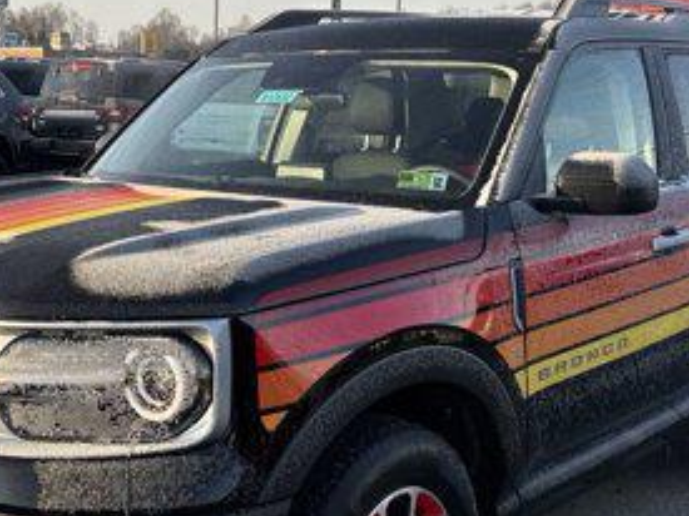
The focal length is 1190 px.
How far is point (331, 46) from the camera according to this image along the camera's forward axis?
415 cm

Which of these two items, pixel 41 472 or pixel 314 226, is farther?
pixel 314 226

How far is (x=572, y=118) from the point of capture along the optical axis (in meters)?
3.85

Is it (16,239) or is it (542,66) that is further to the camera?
(542,66)

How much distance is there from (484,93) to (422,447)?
4.05 feet

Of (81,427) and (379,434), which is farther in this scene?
(379,434)

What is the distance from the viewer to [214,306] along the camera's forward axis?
252cm

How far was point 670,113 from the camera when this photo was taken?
4.47 m

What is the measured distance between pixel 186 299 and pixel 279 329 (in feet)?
0.75

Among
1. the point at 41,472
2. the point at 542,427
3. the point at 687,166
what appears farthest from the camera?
the point at 687,166

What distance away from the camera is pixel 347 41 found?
13.6 feet

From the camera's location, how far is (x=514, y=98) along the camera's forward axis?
12.0 ft

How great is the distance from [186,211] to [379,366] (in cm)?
77

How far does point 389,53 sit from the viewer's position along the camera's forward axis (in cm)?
398

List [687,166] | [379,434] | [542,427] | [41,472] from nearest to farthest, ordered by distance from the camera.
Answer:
[41,472] < [379,434] < [542,427] < [687,166]

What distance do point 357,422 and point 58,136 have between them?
10135 mm

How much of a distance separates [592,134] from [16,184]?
6.19 ft

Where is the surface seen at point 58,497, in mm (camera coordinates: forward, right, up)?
(2439, -599, -503)

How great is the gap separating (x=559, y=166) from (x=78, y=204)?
1.40 m

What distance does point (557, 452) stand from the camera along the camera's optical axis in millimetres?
3719

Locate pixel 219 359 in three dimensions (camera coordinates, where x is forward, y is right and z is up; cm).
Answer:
(250, -27, -22)

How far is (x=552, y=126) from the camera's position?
3.72m

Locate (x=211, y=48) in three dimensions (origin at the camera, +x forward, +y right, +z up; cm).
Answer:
(458, -51, 81)
